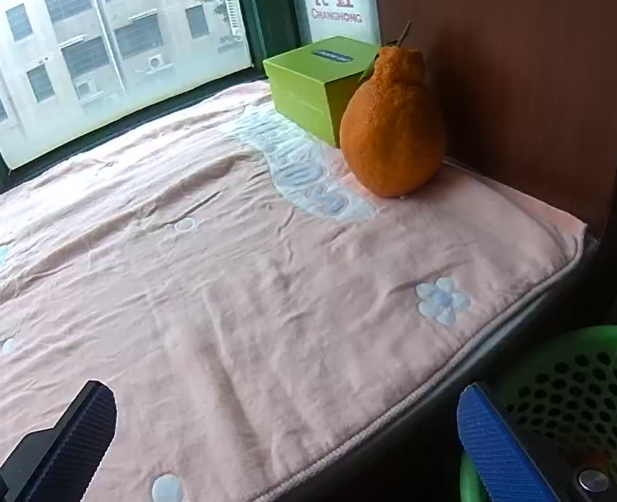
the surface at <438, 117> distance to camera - 403mm
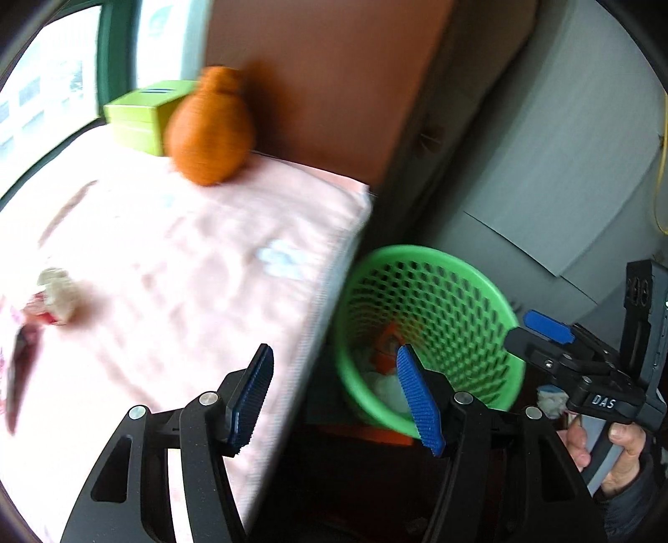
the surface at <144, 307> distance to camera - 171mm
